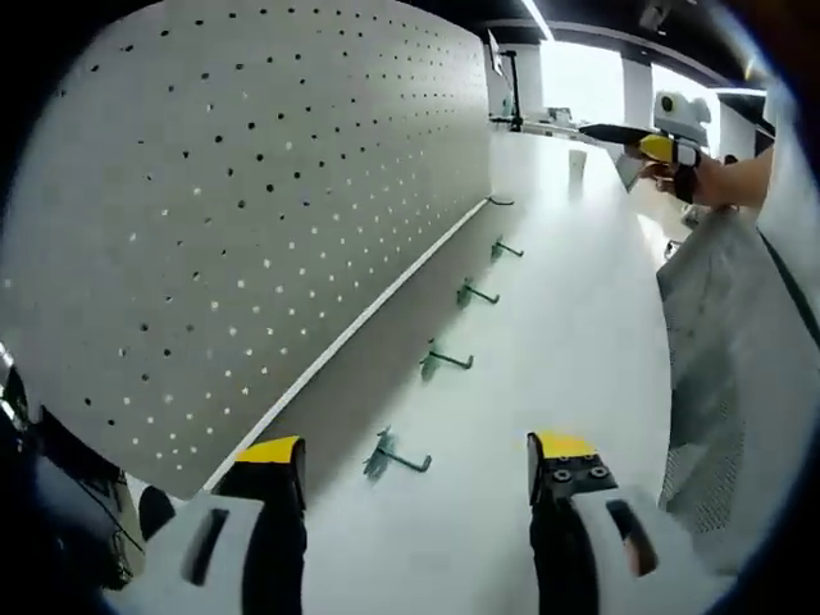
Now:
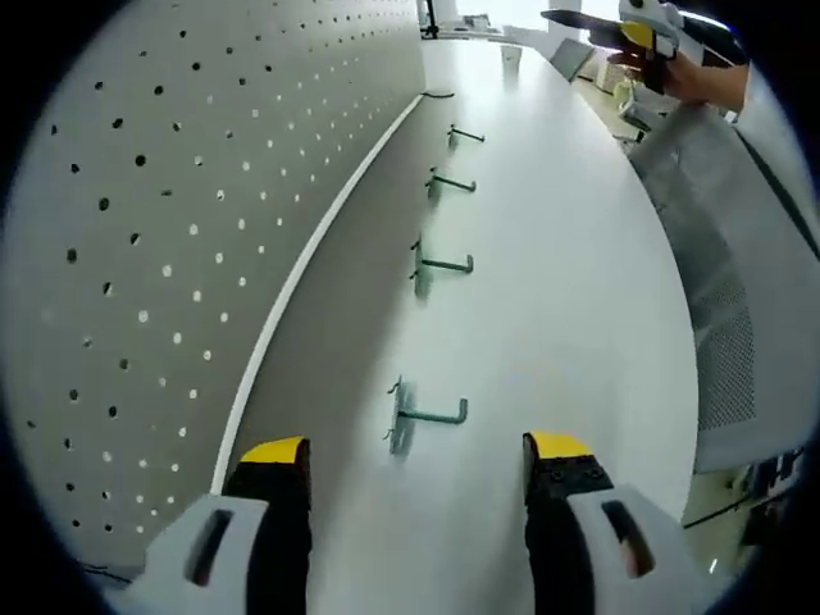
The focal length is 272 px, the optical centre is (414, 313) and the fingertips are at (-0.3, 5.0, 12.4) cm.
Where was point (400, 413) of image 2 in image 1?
[379, 450]
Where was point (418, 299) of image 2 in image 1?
[422, 379]
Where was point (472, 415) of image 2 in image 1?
[433, 469]
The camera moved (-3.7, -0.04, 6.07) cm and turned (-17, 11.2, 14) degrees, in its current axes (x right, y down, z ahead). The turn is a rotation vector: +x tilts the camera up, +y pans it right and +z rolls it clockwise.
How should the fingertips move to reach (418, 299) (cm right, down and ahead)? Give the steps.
Same point in image 1: (422, 379)
Lens distortion: small
With the camera's turn undone = (422, 379) rotated by (17, -11.2, -14) degrees = (375, 300)
Disparity in x = 375 - 418 = -43 px
Pixels from centre = 375 - 414 = -39 px
Depth = (focal length * move right - pixels from centre * move ahead) / disparity = (272 * (-3.7) - (-39) * 6.07) / (-43) = (-1006.4 - (-236.73)) / (-43) = -769.67 / (-43) = 17.9 cm
Right of the camera = (x - centre x) * depth / focal length = (418 - 414) * 17.9 / 272 = 0.3 cm
Down from the camera = (y - centre y) * depth / focal length = (299 - 313) * 17.9 / 272 = -0.9 cm
Offset = (right, down, depth) - fingertips = (0.3, -0.9, 17.9) - (-0.3, 5.0, 12.4) = (0.6, -5.9, 5.5) cm
Would the fingertips close on that exact spot? no
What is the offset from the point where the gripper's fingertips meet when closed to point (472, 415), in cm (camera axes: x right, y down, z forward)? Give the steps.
Same point in image 1: (433, 469)
Lens distortion: noticeable, but triangulation still works here
With the camera's turn undone = (433, 469) rotated by (17, -11.2, -14) degrees = (405, 373)
Disparity in x = 405 - 472 = -67 px
Pixels from centre = 405 - 414 = -9 px
Depth = (focal length * move right - pixels from centre * move ahead) / disparity = (272 * (-3.7) - (-9) * 6.07) / (-67) = (-1006.4 - (-54.63)) / (-67) = -951.77 / (-67) = 14.2 cm
Right of the camera ≈ 3.3 cm
Down from the camera ≈ 5.8 cm
Offset = (right, down, depth) - fingertips = (3.3, 5.8, 14.2) - (-0.3, 5.0, 12.4) = (3.6, 0.8, 1.8) cm
Would the fingertips close on that exact spot? no
